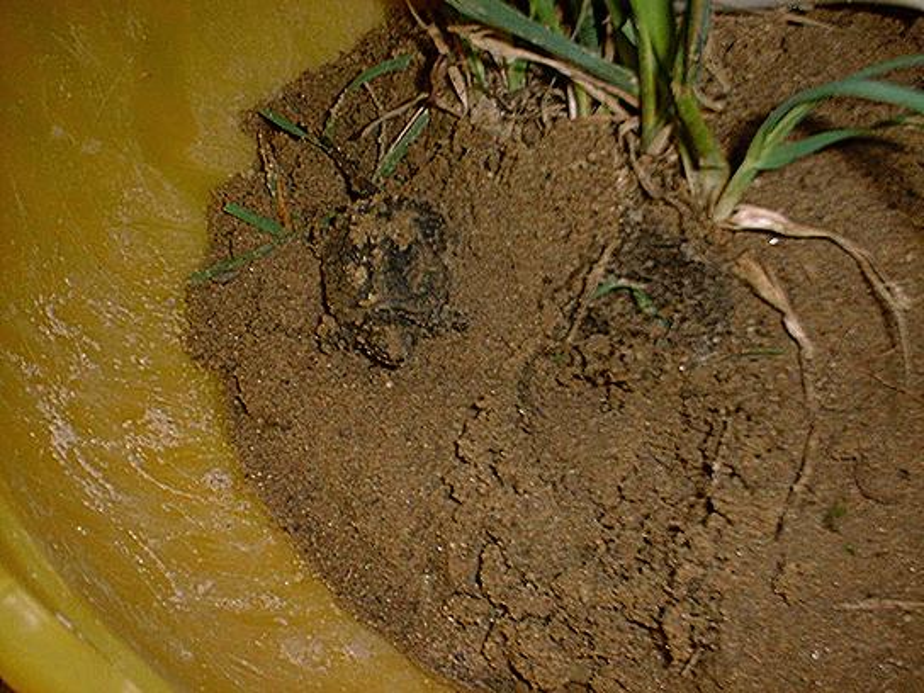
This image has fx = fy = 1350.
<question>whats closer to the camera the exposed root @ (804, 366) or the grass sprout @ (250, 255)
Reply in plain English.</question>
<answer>From the camera's viewpoint, the closer of the exposed root @ (804, 366) and the grass sprout @ (250, 255) is the exposed root.</answer>
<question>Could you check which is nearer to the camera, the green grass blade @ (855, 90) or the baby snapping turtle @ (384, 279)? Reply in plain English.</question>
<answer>Of the baby snapping turtle @ (384, 279) and the green grass blade @ (855, 90), the one nearer the lens is the green grass blade.</answer>
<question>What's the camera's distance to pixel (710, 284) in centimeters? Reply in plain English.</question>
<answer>The scene depth at pixel (710, 284) is 30.0 centimetres.</answer>
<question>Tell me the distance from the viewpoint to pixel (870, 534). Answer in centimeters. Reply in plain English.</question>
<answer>Pixel (870, 534) lies at roughly 30.0 centimetres from the camera.</answer>
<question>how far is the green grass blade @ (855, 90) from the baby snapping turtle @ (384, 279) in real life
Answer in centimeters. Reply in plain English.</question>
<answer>The green grass blade @ (855, 90) lies at a distance from the baby snapping turtle @ (384, 279) of about 11.9 centimetres.</answer>
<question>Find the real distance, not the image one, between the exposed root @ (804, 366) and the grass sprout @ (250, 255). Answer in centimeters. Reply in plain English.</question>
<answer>A straight line from the exposed root @ (804, 366) to the grass sprout @ (250, 255) would be 14.4 centimetres long.</answer>
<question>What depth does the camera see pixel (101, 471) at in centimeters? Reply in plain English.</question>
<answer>The range from the camera to pixel (101, 471) is 32.6 centimetres.</answer>
